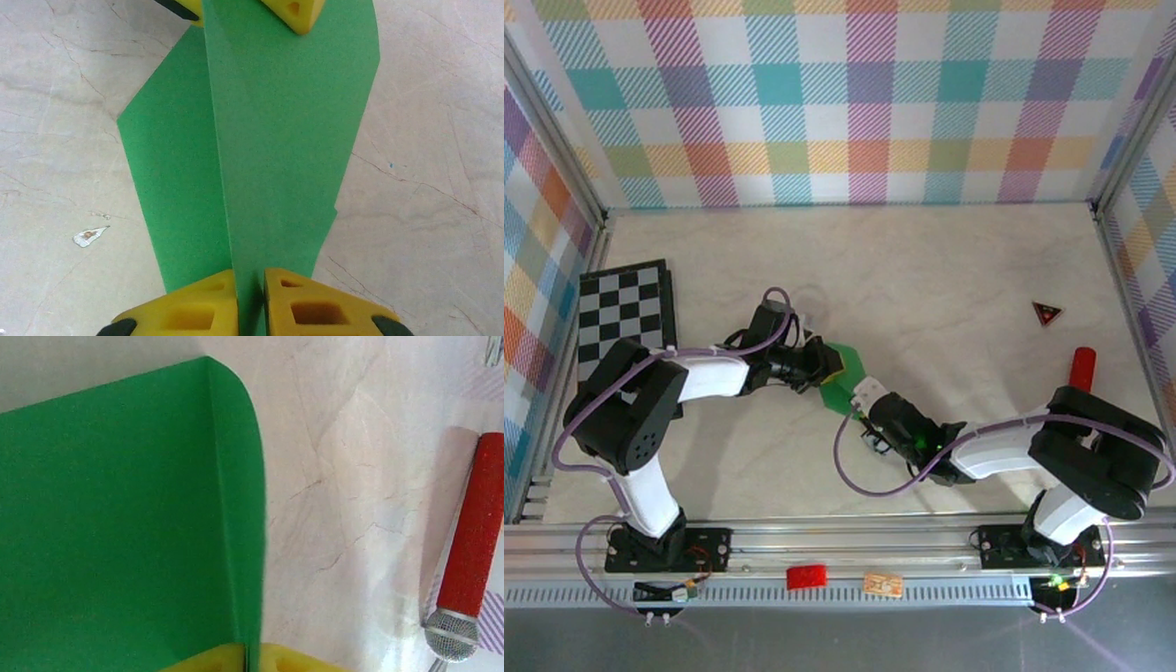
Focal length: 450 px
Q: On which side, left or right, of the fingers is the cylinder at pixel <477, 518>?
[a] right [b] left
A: a
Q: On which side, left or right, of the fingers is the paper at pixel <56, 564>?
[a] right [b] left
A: b
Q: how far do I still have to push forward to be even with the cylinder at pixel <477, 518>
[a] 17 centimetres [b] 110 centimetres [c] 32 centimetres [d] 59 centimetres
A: c
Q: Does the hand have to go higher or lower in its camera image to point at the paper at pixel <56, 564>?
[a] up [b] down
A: a
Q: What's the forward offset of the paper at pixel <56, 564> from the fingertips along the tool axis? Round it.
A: 1 centimetre
